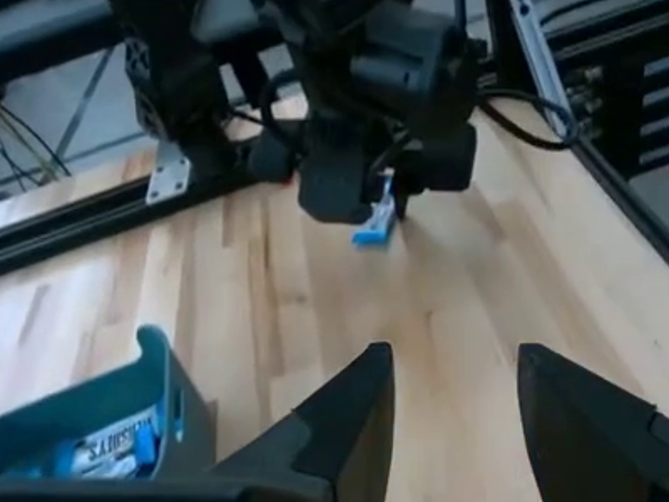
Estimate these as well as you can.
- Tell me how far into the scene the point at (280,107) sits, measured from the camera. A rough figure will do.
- Roughly 733 millimetres.
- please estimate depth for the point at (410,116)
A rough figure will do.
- Roughly 337 millimetres.
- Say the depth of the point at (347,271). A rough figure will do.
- Roughly 489 millimetres.
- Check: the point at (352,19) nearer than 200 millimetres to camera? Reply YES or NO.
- NO.
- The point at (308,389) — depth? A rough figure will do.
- Roughly 413 millimetres.
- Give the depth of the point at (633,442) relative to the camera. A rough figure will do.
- Roughly 61 millimetres.
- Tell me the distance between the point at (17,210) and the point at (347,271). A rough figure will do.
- Roughly 512 millimetres.
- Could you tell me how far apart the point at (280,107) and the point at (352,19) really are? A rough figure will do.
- Roughly 417 millimetres.
